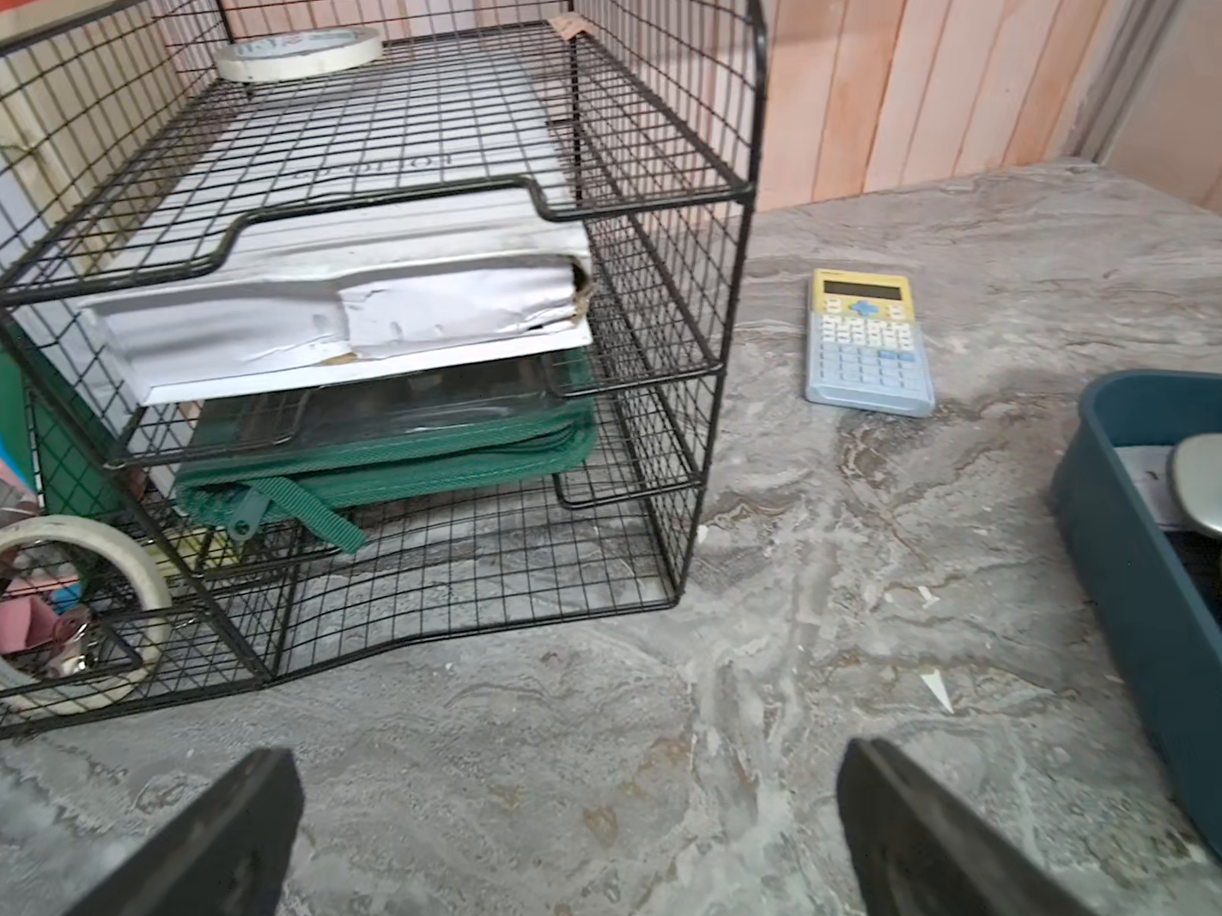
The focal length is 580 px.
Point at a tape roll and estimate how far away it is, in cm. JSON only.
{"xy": [282, 57], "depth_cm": 29.0}
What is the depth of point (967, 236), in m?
0.554
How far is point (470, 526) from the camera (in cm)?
34.7
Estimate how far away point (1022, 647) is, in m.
0.279
